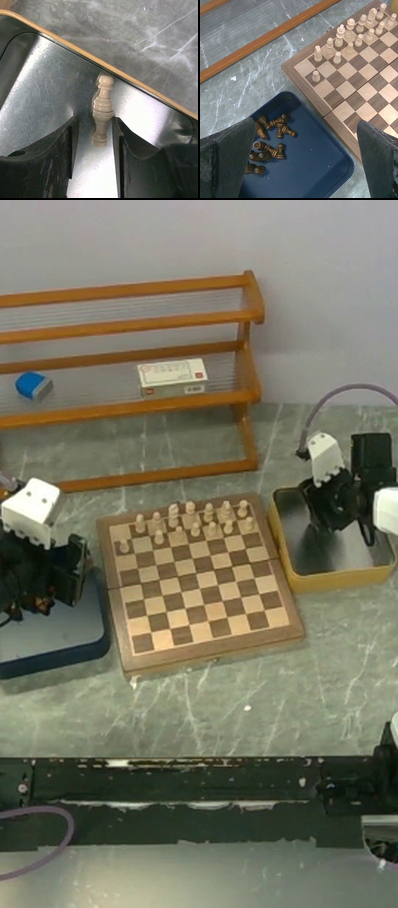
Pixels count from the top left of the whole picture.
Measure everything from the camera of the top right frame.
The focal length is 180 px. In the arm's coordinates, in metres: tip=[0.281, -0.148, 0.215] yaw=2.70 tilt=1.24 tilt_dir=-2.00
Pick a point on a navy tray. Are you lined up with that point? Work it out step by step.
Navy tray: pixel (323, 164)
Going straight down, the gripper lands at: (311, 146)
Offset right in the image ≈ 0.023 m
Offset up in the image ≈ -0.033 m
Image right, in the arm's axes = (cos(yaw), sin(yaw)) = (cos(2.70), sin(2.70)) = (-0.904, 0.427)
Image up, in the arm's axes = (-sin(yaw), cos(yaw)) = (-0.427, -0.904)
Move = offset right × image right + offset up × image up = 0.023 × (-0.904, 0.427) + (-0.033) × (-0.427, -0.904) = (-0.007, 0.040) m
Goal = tip + move = (0.281, -0.148) + (-0.007, 0.040) = (0.274, -0.108) m
Length of the move = √((-0.007)² + 0.040²) = 0.041 m
Lined up (within 0.02 m)? 0.041 ≥ 0.02, so no
